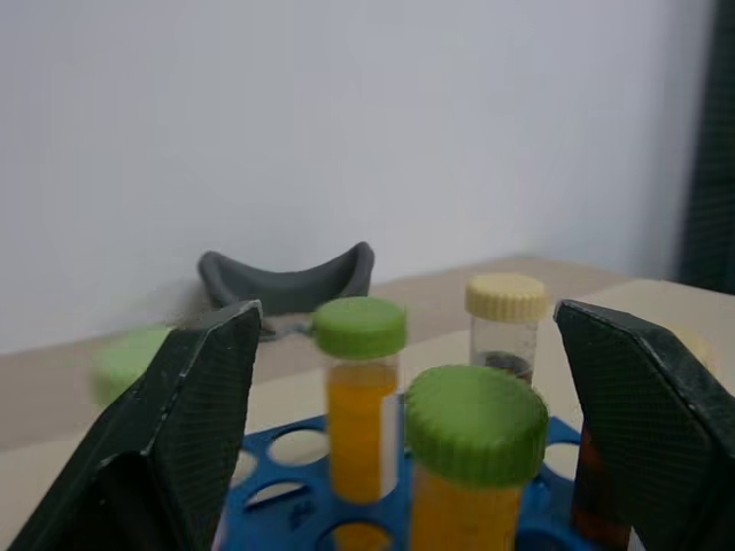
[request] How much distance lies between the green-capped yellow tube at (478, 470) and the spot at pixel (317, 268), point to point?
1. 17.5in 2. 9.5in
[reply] 1
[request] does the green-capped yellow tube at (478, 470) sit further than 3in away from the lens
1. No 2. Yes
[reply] 2
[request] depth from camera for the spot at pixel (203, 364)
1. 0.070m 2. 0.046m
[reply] 1
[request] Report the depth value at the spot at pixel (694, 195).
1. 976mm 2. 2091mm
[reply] 1
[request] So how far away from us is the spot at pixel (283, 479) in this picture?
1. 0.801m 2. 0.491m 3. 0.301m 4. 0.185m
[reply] 4
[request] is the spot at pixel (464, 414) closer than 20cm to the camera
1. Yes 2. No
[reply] 1
